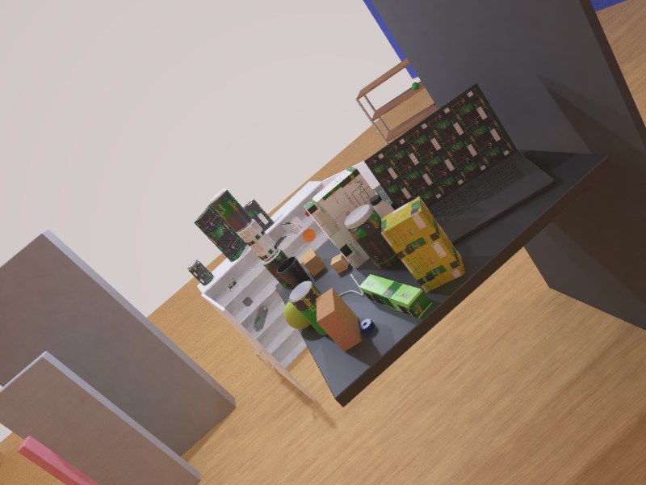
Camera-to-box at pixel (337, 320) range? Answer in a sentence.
In this image, the depth of the box at pixel (337, 320) is roughly 0.9 metres.
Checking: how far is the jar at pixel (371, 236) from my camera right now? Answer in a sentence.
The estimated depth of the jar at pixel (371, 236) from the camera is 1.1 metres.
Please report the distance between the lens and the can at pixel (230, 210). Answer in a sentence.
The distance from the camera to the can at pixel (230, 210) is 1.3 metres.
